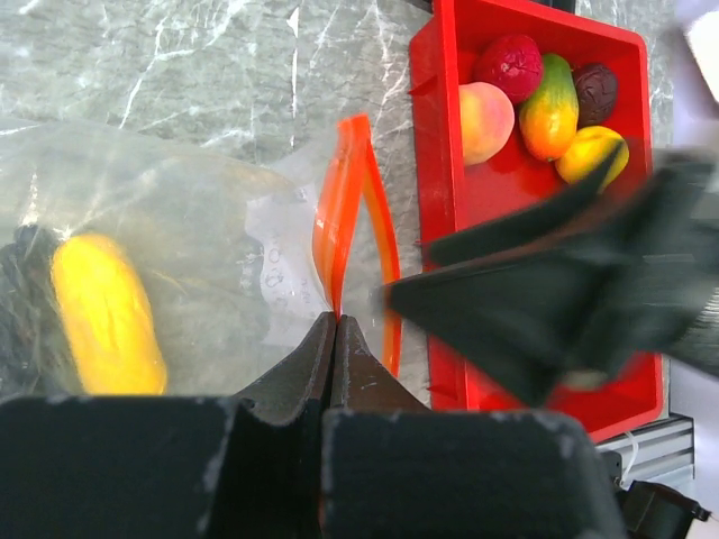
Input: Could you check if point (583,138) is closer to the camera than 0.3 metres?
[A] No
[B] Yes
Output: A
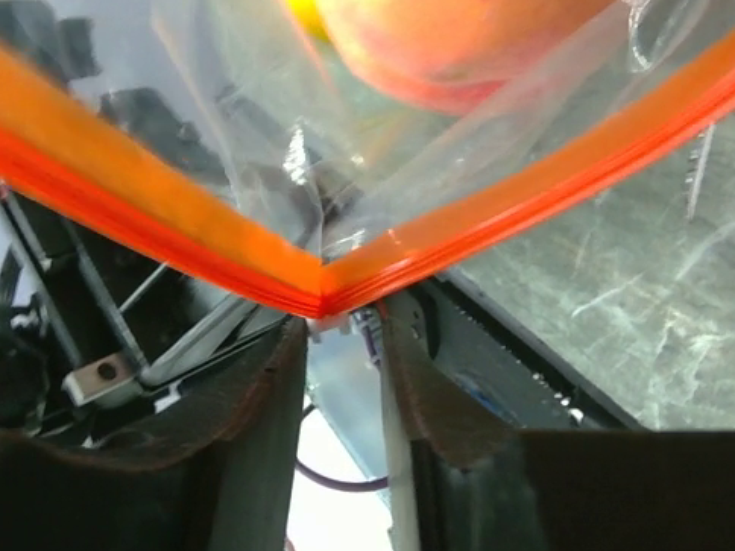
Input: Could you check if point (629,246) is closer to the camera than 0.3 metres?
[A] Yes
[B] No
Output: A
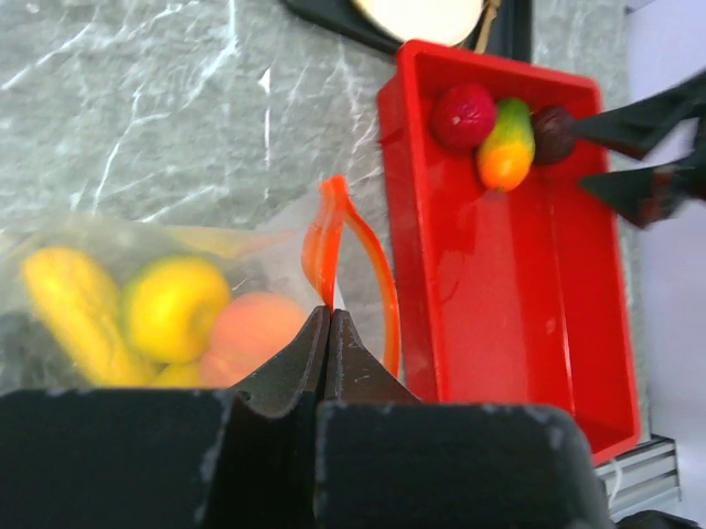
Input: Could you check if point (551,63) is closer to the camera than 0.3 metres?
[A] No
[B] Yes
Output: A
